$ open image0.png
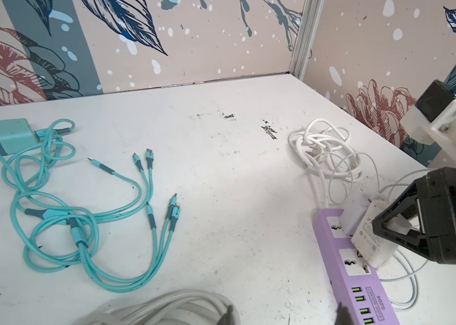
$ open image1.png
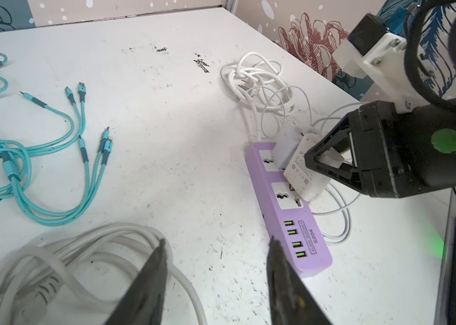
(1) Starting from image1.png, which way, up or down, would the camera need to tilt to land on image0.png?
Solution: Up
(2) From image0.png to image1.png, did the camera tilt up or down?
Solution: Down
